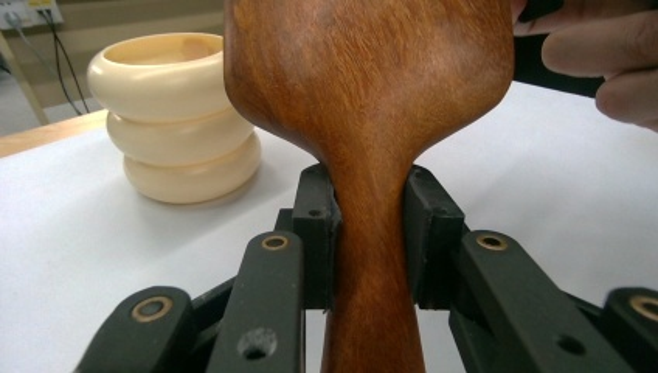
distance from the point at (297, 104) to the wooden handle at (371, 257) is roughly 41 mm
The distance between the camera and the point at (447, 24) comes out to 79 mm.
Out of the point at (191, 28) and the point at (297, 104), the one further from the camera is the point at (191, 28).
